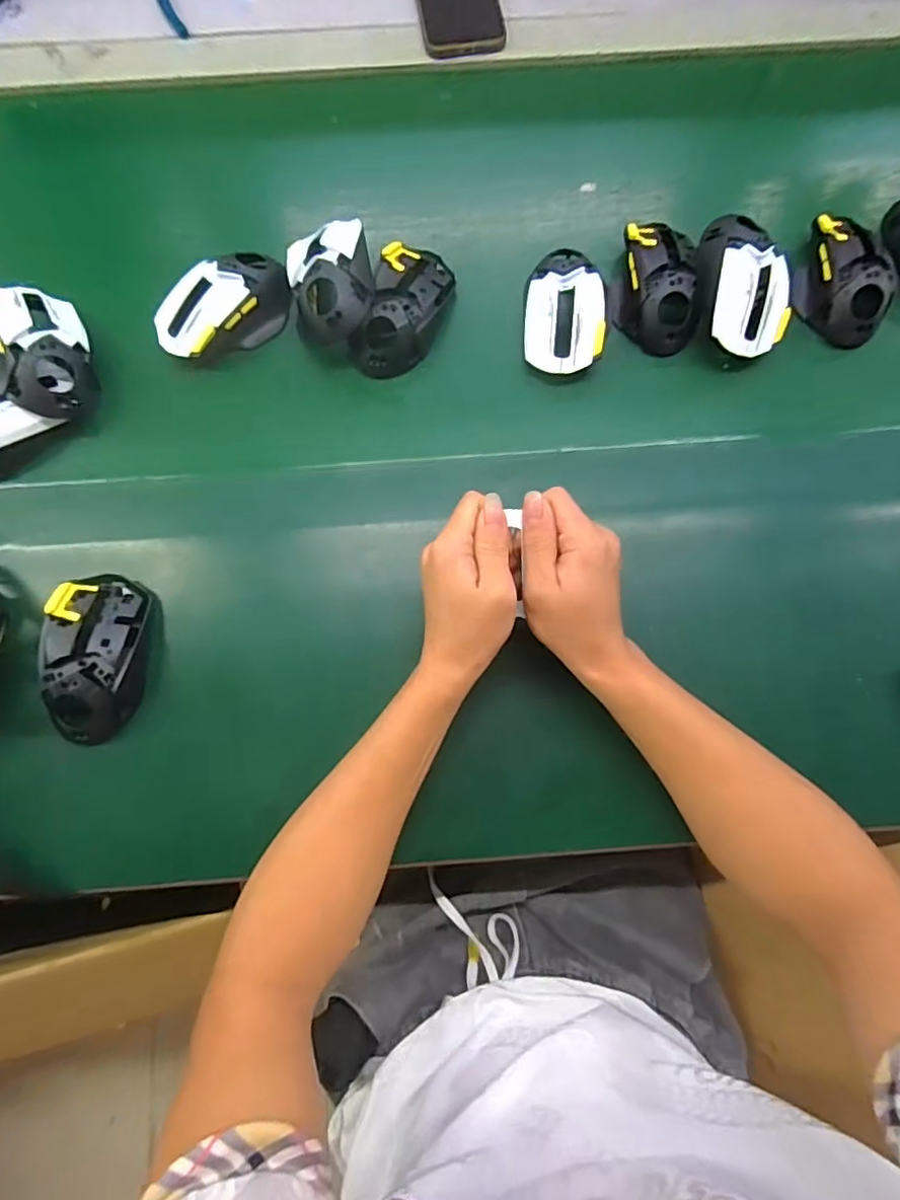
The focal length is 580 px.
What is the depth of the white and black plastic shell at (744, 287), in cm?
47.4
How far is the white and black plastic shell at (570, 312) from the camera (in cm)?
47.5
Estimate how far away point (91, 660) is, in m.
0.400
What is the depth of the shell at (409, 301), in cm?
47.7
